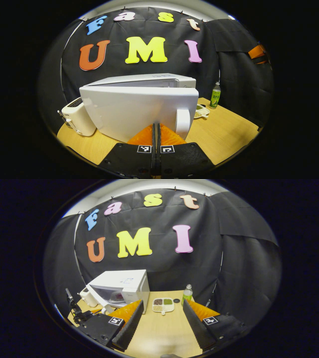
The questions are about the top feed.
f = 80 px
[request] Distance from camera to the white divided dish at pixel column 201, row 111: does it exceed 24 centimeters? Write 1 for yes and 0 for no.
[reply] 1
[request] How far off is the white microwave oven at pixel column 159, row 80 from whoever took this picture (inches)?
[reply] About 9.2 inches
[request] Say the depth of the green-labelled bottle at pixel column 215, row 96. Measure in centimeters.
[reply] About 40.1 centimeters
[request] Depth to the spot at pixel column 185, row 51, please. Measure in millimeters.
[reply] About 626 millimeters
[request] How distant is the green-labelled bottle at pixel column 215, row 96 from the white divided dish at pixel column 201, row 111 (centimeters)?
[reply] About 14.5 centimeters
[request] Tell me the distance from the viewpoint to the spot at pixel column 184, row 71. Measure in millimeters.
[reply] About 663 millimeters
